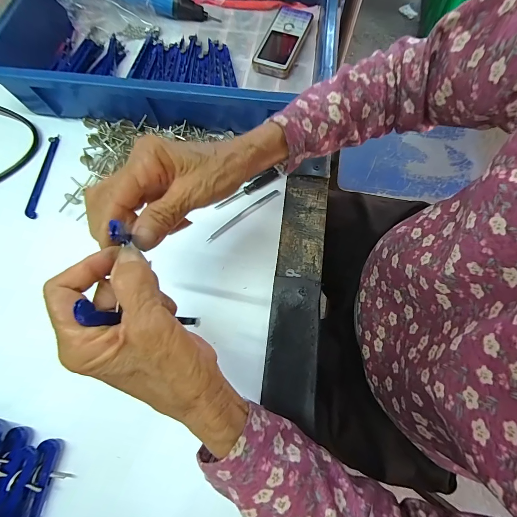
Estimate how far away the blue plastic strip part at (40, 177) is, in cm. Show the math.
Edge pixels: (53, 136), (29, 218)
Physical size parallel to the image plane ≈ 11.1 cm
Apparent size = √((53 − 29)² + (218 − 136)²) = 85 px
Focal length ≈ 280 px
Distance from the camera = focal length × physical size / apparent size = 280 × 11.1 / 85 = 36.6 cm
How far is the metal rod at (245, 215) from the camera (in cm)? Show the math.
Edge pixels: (206, 240), (278, 190)
Physical size parallel to the image plane ≈ 10.9 cm
Apparent size = √((278 − 206)² + (240 − 190)²) = 88 px
Distance from the camera = focal length × physical size / apparent size = 280 × 10.9 / 88 = 34.7 cm
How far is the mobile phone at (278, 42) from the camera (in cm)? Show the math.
Edge pixels: (299, 9), (266, 74)
Physical size parallel to the image plane ≈ 10.9 cm
Apparent size = √((299 − 266)² + (74 − 9)²) = 73 px
Distance from the camera = focal length × physical size / apparent size = 280 × 10.9 / 73 = 41.8 cm
